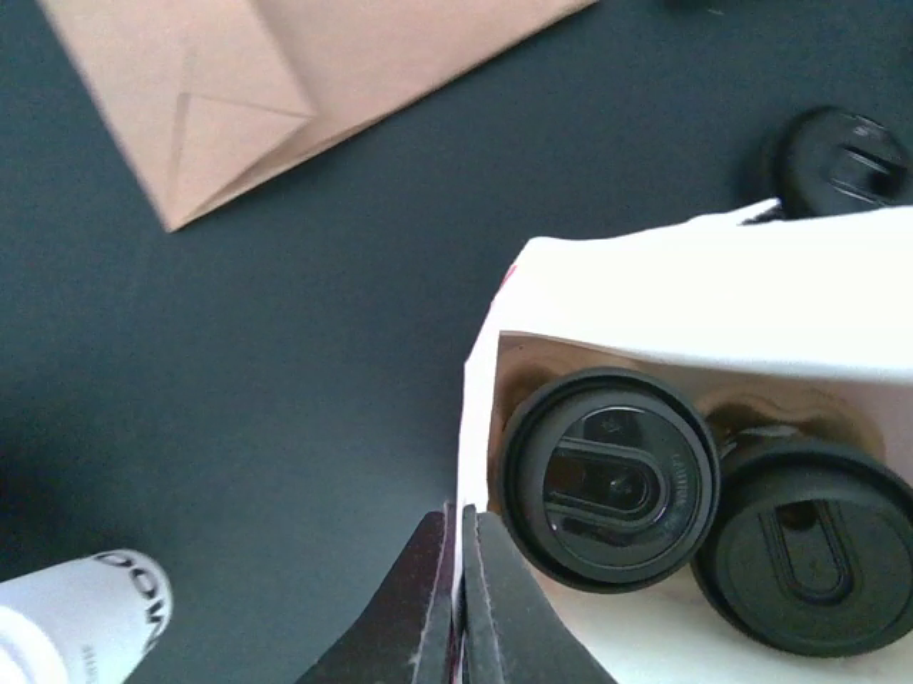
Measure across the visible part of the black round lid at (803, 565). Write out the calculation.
True span ≈ 7.5 cm
Endpoints: (803, 439), (803, 654)
Span in pixels = 654 − 439 = 215 px
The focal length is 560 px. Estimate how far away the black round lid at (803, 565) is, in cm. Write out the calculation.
Depth = focal length × true span ÷ span in pixels = 560 × 7.5 ÷ 215 = 19.5 cm
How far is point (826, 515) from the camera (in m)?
0.195
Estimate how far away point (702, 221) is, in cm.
33.8
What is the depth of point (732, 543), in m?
0.202
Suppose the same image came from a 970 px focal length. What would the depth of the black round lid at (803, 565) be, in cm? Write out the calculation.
Depth = focal length × true span ÷ span in pixels = 970 × 7.5 ÷ 215 = 33.8 cm
